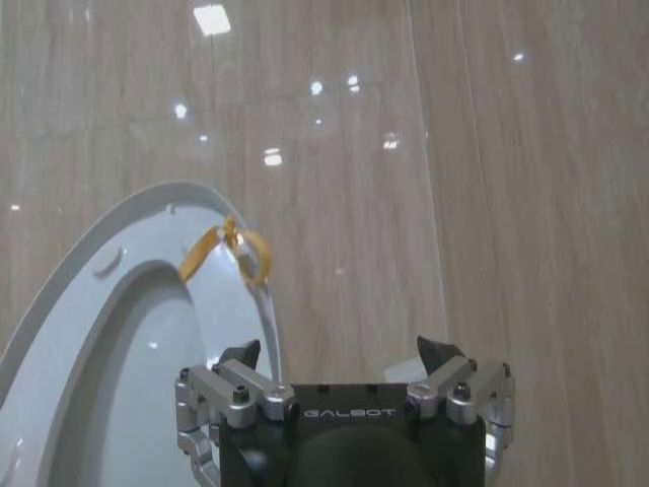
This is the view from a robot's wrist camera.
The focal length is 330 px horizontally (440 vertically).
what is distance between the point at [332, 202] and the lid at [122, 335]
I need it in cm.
45.4
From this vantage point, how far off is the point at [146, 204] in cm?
49.5
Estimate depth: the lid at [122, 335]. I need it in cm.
46.9
